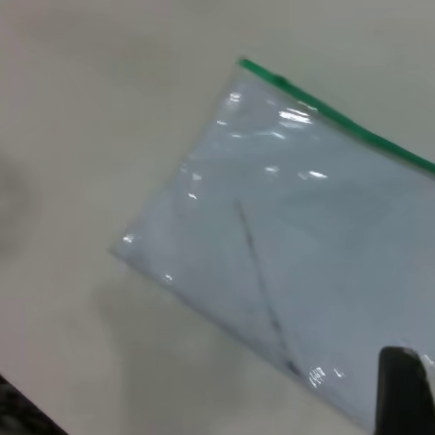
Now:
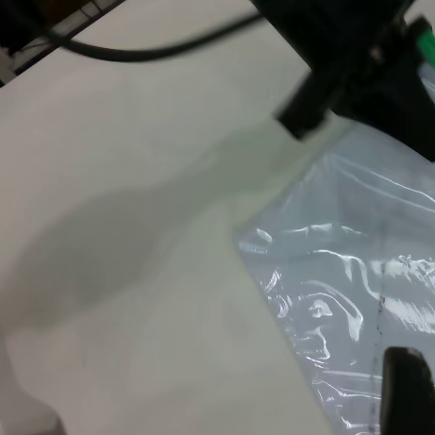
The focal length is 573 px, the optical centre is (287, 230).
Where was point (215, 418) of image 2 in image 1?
[118, 300]
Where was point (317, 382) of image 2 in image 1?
[192, 246]
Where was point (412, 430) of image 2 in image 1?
on the gripper
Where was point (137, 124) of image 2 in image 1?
out of view
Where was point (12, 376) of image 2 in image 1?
out of view
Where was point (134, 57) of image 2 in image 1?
out of view
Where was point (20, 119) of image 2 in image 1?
out of view
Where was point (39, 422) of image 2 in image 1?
out of view
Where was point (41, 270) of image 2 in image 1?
out of view
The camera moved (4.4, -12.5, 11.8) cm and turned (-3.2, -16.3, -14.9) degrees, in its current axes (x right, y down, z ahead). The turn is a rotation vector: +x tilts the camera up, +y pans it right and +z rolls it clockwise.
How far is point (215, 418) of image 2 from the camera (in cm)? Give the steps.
Same point in image 1: (118, 300)
Lens distortion: small
With the camera's turn undone = (118, 300) rotated by (3.2, 16.3, 14.9) degrees = (277, 242)
Parallax in y = 242 - 418 = -176 px
Pixels from centre = 242 - 230 = 12 px
Depth = (focal length * move down - pixels from centre * move ahead) / parallax = (573 * (-12.5) - 12 * 11.8) / (-176) = (-7162.5 - 141.6) / (-176) = -7304.1 / (-176) = 41.5 cm
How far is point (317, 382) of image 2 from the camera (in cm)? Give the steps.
Same point in image 1: (192, 246)
Lens distortion: small
With the camera's turn undone = (192, 246) rotated by (3.2, 16.3, 14.9) degrees = (358, 210)
Parallax in y = 210 - 382 = -172 px
Pixels from centre = 210 - 230 = -20 px
Depth = (focal length * move down - pixels from centre * move ahead) / parallax = (573 * (-12.5) - (-20) * 11.8) / (-172) = (-7162.5 - (-236)) / (-172) = -6926.5 / (-172) = 40.3 cm
